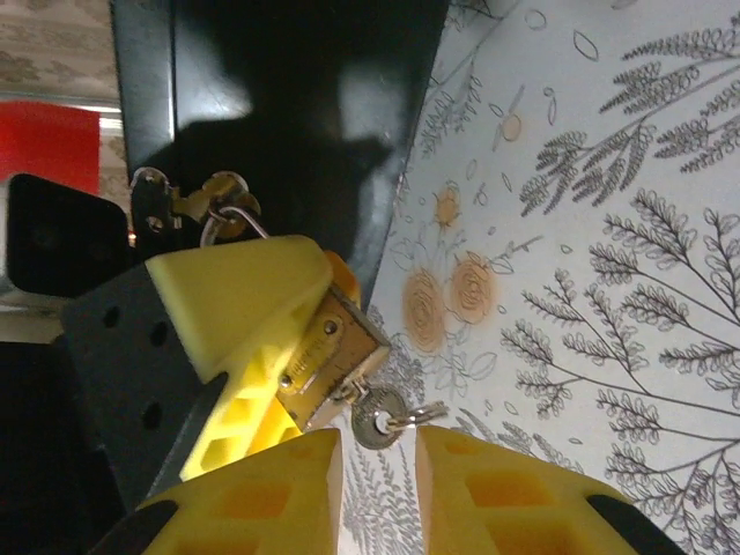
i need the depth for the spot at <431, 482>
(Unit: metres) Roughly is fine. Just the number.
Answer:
0.07
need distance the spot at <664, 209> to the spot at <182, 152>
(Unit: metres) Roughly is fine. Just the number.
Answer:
0.13
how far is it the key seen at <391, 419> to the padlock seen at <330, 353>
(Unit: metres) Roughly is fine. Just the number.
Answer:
0.02
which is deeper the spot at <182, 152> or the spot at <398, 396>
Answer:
spot at <182, 152>
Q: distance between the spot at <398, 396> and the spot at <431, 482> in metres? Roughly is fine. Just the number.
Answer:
0.03
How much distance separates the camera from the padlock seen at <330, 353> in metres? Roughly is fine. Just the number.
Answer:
0.11
